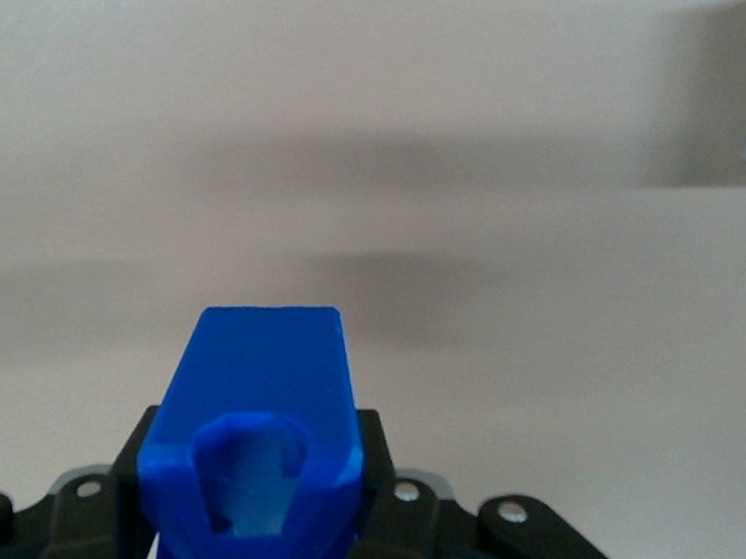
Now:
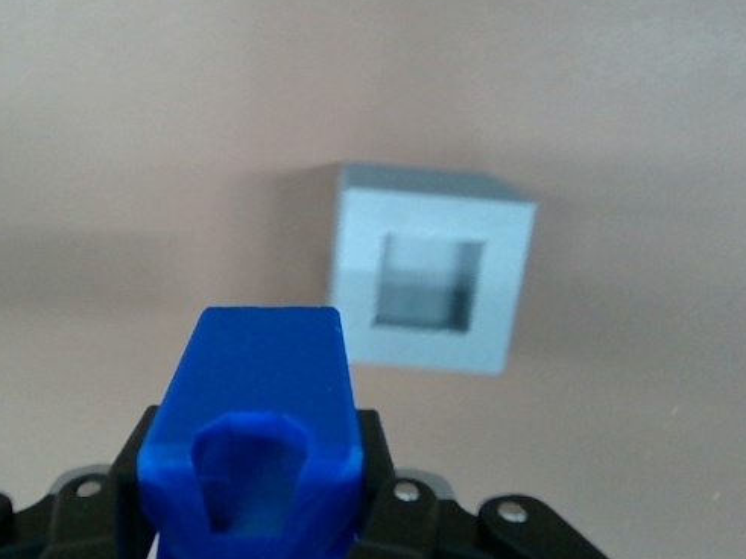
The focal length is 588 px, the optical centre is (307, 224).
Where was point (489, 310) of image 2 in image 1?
out of view
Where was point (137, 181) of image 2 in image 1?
[557, 29]
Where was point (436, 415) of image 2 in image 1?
out of view
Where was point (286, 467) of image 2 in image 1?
moved
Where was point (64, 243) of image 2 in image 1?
[464, 114]
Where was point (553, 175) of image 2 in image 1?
out of view
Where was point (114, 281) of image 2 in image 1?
[517, 156]
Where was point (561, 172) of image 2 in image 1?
out of view
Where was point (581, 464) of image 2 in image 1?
out of view
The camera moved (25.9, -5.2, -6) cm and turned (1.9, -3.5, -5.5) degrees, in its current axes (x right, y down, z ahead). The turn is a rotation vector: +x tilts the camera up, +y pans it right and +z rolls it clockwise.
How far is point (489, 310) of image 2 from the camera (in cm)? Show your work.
In image 1: out of view, so can't triangulate
Depth ≈ 29.3 cm
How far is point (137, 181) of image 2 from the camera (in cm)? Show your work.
In image 1: (557, 29)
Lens distortion: small
Without the rotation = (557, 29) rotated by (-1.9, 3.5, 5.5) degrees = (615, 72)
Shift in x = 615 - 137 = 478 px
Pixels from centre = 615 - 307 = 308 px
Depth = (focal length · move right - pixels from centre · move ahead) / shift = (588 · 25.9 - 308 · (-6)) / 478 = (15229.2 - (-1848)) / 478 = 17077.2 / 478 = 35.7 cm
